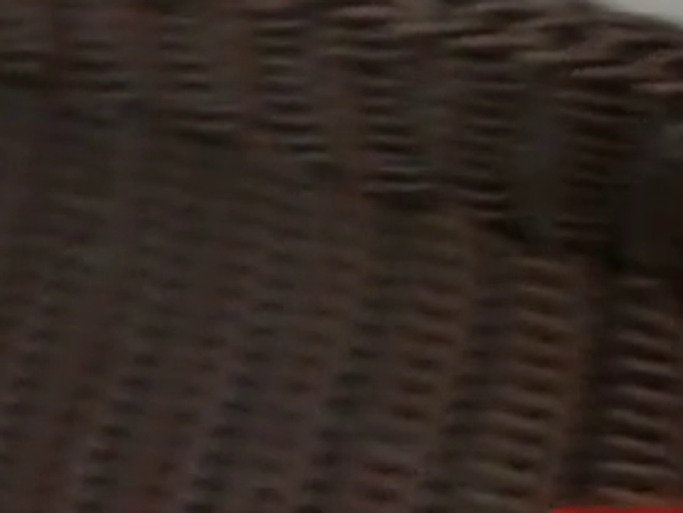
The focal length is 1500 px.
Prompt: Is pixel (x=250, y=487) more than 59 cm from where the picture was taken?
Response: No.

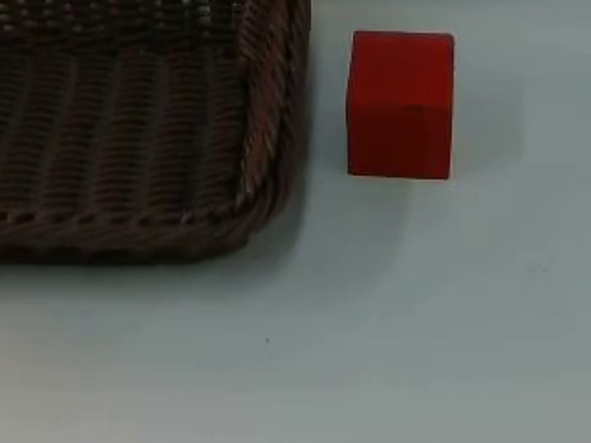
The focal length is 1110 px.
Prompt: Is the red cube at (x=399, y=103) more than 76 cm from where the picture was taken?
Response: No.

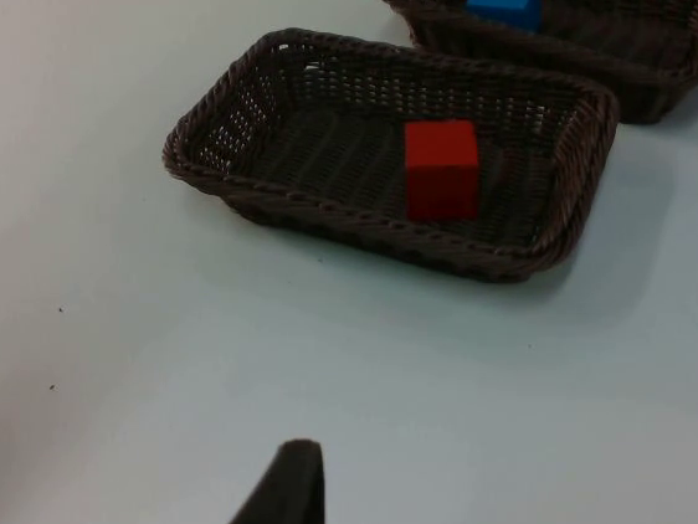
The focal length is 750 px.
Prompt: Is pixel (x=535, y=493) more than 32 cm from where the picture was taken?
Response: Yes.

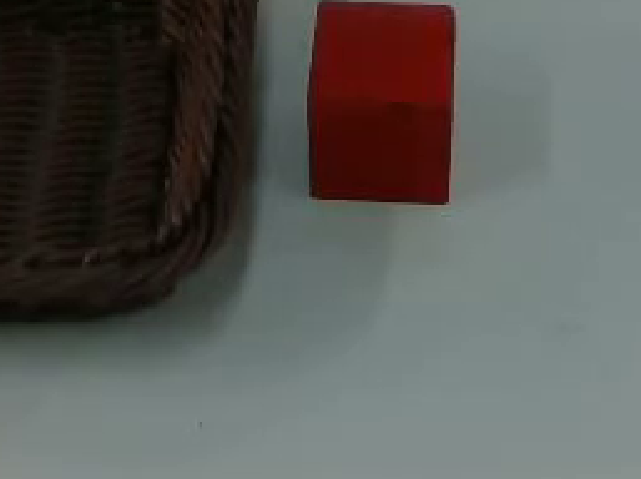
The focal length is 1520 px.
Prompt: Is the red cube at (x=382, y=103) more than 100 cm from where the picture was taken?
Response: No.

